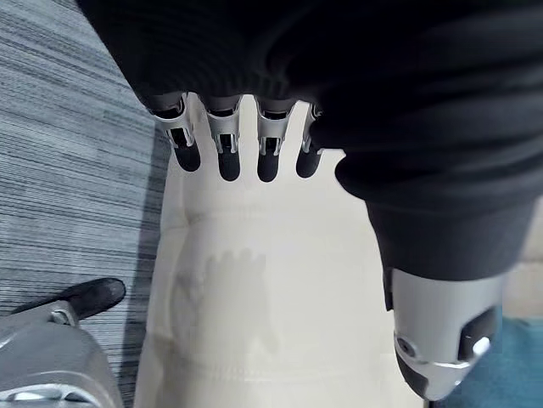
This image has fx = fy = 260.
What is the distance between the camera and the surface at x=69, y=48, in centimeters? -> 58.1 centimeters
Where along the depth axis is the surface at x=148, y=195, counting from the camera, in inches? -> 24.8 inches
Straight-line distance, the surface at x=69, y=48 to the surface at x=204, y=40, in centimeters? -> 77.1 centimeters
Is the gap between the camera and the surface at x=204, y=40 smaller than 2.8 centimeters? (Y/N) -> N
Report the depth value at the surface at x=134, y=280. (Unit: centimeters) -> 59.3 centimeters
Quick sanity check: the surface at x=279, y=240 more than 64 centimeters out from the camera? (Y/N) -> N
